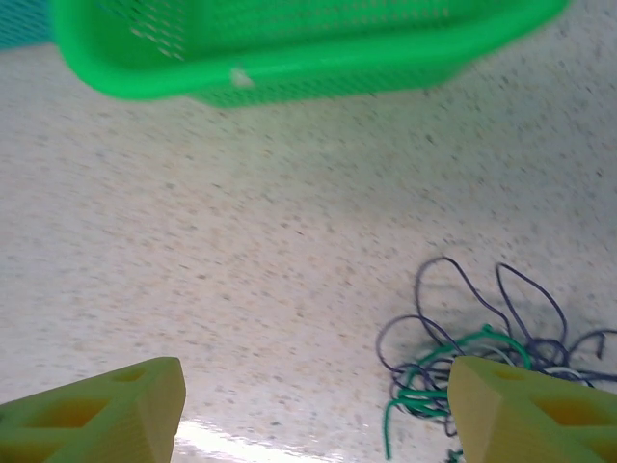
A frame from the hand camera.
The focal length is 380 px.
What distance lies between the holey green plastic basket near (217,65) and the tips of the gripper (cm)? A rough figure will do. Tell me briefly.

14 cm, roughly.

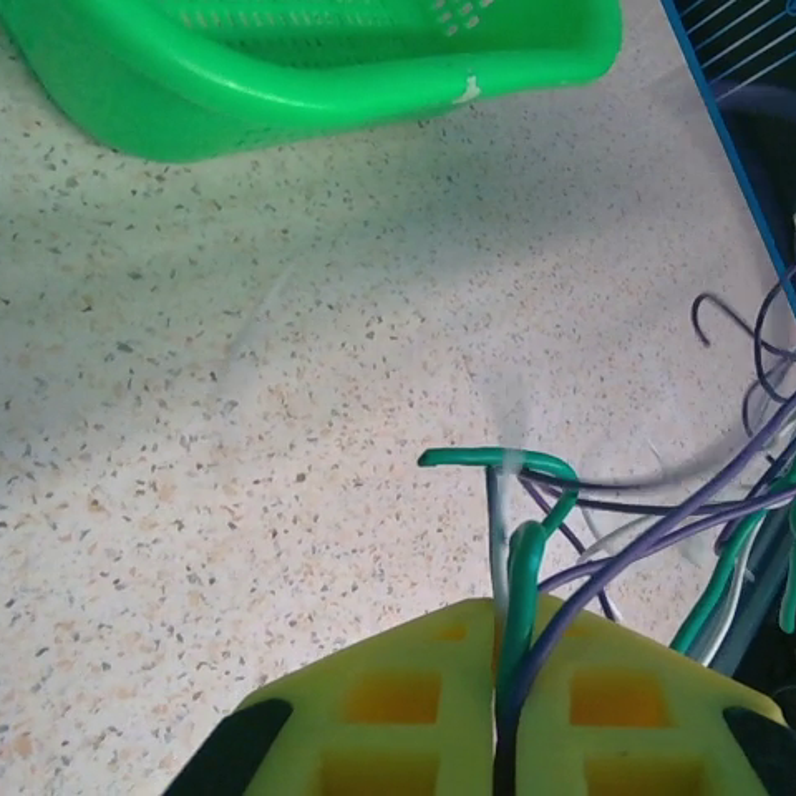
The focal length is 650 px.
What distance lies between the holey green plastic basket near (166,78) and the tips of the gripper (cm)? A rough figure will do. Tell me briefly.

14 cm, roughly.

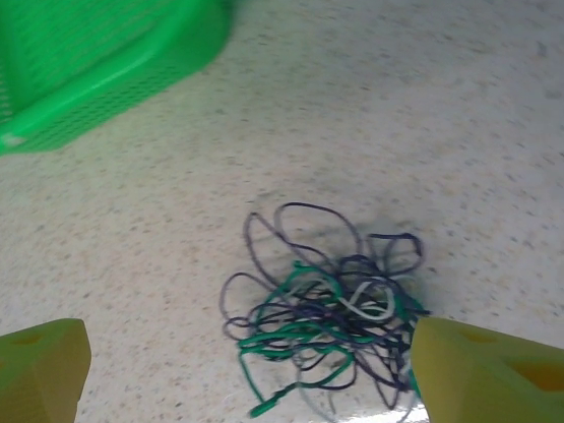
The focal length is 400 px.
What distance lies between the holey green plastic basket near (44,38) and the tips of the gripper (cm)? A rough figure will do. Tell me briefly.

35 cm, roughly.

